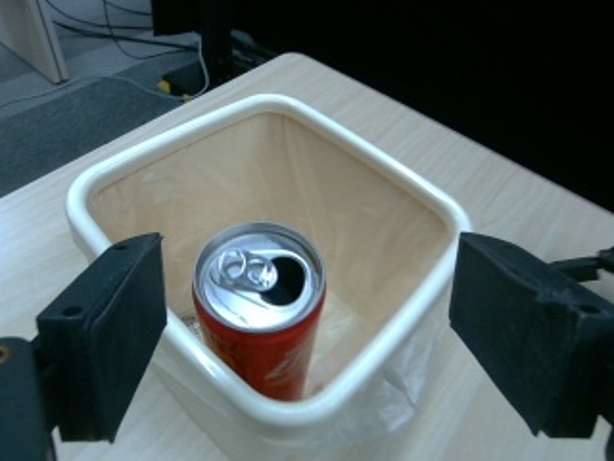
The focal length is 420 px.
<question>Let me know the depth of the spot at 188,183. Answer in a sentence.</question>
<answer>The spot at 188,183 sits about 0.25 meters away.</answer>
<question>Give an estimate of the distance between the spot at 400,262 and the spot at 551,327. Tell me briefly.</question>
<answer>0.20 meters or so.</answer>
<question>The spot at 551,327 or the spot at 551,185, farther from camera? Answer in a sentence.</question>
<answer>My answer is the spot at 551,185.</answer>
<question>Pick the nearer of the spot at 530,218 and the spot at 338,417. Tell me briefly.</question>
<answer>The spot at 338,417, it seems.</answer>
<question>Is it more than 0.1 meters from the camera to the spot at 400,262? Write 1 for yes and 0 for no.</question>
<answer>1</answer>
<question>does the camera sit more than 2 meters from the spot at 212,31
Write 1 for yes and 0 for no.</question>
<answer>0</answer>
